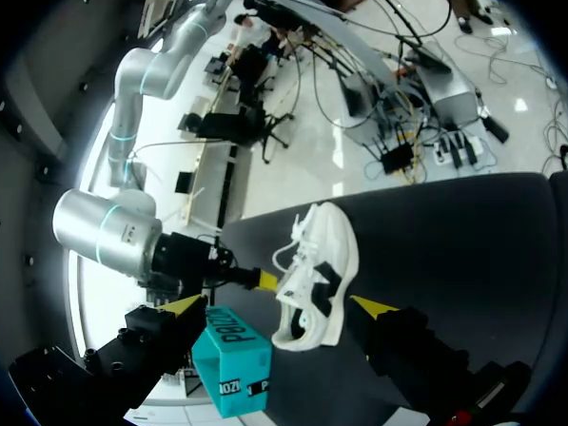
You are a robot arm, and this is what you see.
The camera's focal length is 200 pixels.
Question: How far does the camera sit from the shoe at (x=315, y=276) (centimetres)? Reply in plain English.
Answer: It's about 32.0 centimetres away.

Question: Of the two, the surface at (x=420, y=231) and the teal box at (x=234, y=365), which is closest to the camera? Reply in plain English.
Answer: The closer one is the surface at (x=420, y=231).

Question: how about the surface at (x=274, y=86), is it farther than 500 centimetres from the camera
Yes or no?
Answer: No

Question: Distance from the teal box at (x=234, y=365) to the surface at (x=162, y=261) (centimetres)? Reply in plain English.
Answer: My estimate is 38.2 centimetres.

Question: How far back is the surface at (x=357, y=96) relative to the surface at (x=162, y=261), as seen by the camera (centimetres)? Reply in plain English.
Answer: Just about 73.0 centimetres.

